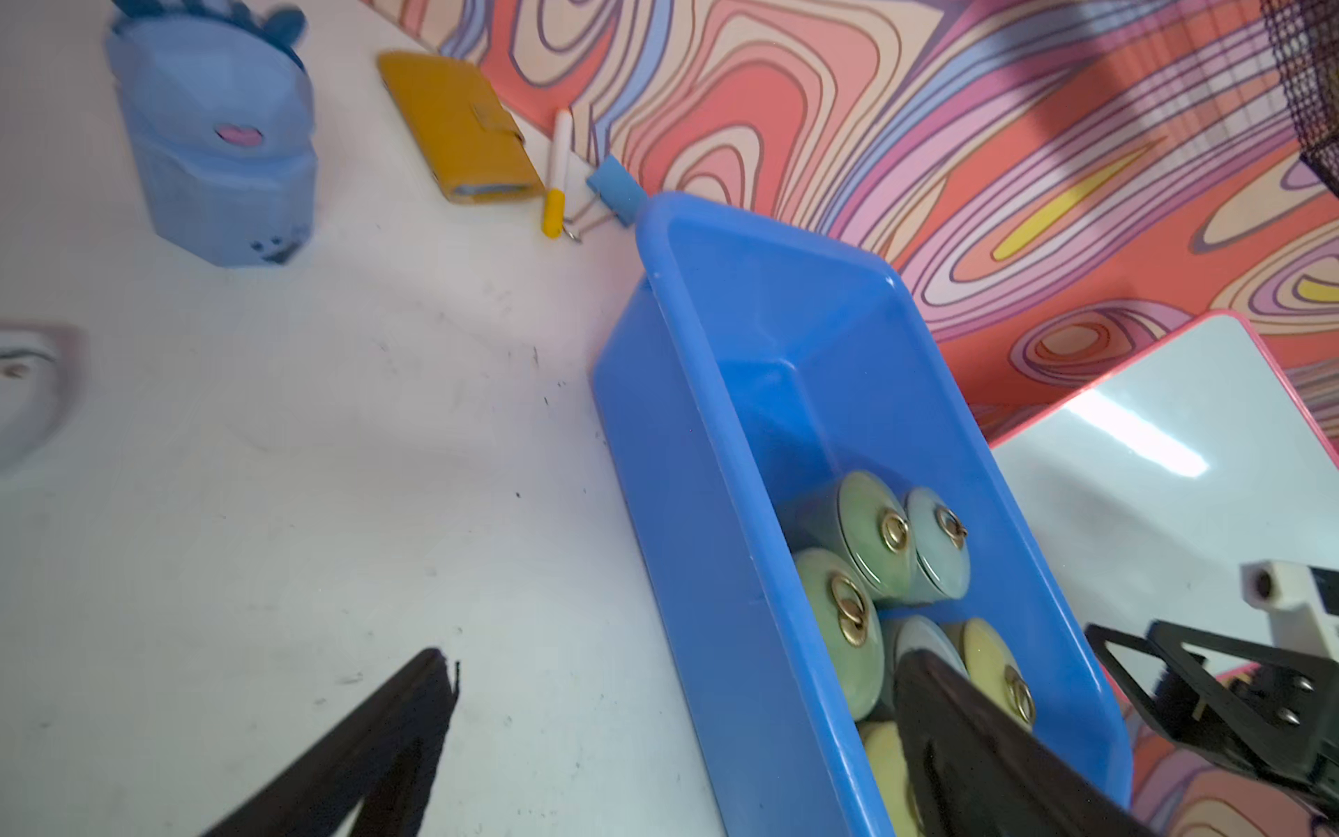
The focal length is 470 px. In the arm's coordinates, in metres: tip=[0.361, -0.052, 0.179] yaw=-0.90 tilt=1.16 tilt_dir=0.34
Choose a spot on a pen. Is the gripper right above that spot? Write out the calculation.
Pen: at (558, 166)
Spot straight below the gripper: (448, 710)
Offset right in the image ≈ -0.008 m, after correcting for the viewing angle (in raw pixels, the point is right of the landing spot)
Offset up in the image ≈ 0.355 m
Image right, in the arm's axes = (cos(yaw), sin(yaw)) = (cos(-0.90), sin(-0.90)) = (0.622, -0.783)
Image up, in the arm's axes = (-sin(yaw), cos(yaw)) = (0.783, 0.622)
Move = offset right × image right + offset up × image up = -0.008 × (0.622, -0.783) + 0.355 × (0.783, 0.622) = (0.273, 0.227) m
Target = tip + move = (0.361, -0.052) + (0.273, 0.227) = (0.634, 0.175) m
Distance to move = √(0.273² + 0.227²) = 0.355 m
Lined up (within 0.02 m)? 0.355 ≥ 0.02, so no
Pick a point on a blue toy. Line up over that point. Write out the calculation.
Blue toy: at (217, 145)
Spot straight below the gripper: (448, 710)
Offset right in the image ≈ -0.145 m
Offset up in the image ≈ 0.168 m
Image right, in the arm's axes = (cos(yaw), sin(yaw)) = (cos(-0.90), sin(-0.90)) = (0.622, -0.783)
Image up, in the arm's axes = (-sin(yaw), cos(yaw)) = (0.783, 0.622)
Move = offset right × image right + offset up × image up = -0.145 × (0.622, -0.783) + 0.168 × (0.783, 0.622) = (0.041, 0.218) m
Target = tip + move = (0.361, -0.052) + (0.041, 0.218) = (0.402, 0.166) m
Distance to move = √(0.041² + 0.218²) = 0.222 m
Already lined up (within 0.02 m)? 0.222 ≥ 0.02, so no
